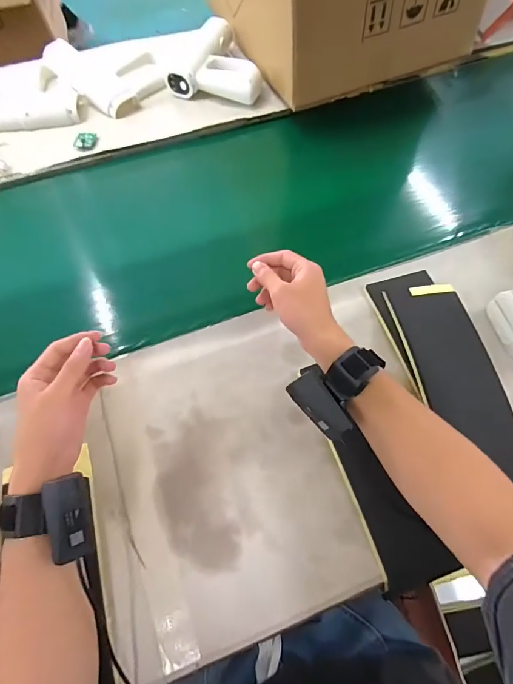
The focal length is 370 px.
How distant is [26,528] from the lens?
32.5cm

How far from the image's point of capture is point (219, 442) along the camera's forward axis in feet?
1.44

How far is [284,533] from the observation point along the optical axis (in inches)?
15.78

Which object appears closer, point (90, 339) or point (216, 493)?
point (90, 339)

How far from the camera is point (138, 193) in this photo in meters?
0.65

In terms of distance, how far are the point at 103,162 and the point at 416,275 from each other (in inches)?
22.15

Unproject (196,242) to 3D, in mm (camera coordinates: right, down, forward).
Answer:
(-115, -192, 705)

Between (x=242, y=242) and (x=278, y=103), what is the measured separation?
0.27m

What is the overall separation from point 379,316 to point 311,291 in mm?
149

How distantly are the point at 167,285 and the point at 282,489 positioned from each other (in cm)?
44.4

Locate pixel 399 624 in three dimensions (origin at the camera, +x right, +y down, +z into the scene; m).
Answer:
(0.172, 0.338, 0.439)

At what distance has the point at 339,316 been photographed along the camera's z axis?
51.0 centimetres

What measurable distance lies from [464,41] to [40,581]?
1.00m

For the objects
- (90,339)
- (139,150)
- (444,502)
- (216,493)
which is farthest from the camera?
(139,150)

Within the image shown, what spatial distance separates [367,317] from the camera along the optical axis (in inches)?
19.63

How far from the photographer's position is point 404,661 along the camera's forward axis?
1.278ft

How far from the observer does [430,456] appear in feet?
1.09

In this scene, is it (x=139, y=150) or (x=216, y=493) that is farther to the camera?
(x=139, y=150)

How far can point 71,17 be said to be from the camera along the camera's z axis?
200.5cm

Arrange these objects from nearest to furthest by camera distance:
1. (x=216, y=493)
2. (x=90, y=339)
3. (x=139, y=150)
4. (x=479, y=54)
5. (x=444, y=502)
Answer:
(x=444, y=502) < (x=90, y=339) < (x=216, y=493) < (x=139, y=150) < (x=479, y=54)

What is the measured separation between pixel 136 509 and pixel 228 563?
0.385 ft

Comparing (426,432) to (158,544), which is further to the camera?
(158,544)

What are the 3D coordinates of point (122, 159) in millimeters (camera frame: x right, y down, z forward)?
(-240, -327, 656)
